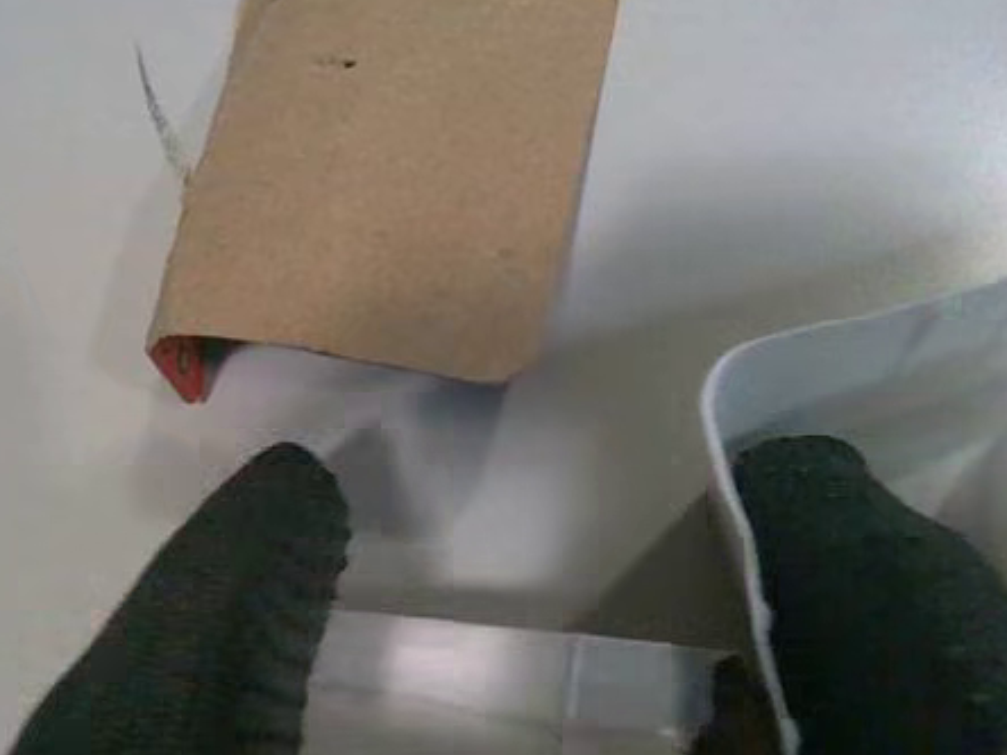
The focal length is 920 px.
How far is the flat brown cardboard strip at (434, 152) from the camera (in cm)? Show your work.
Real size ≈ 5.1 cm
Edges: (216, 109), (581, 181)
Size in the image = √((581 - 216)² + (181 - 109)²) = 372 px
Depth = focal length · real size / size in the image = 920 · 5.1 / 372 = 12.6 cm
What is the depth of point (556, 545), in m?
0.108
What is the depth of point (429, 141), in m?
0.123
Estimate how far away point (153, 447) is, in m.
0.126
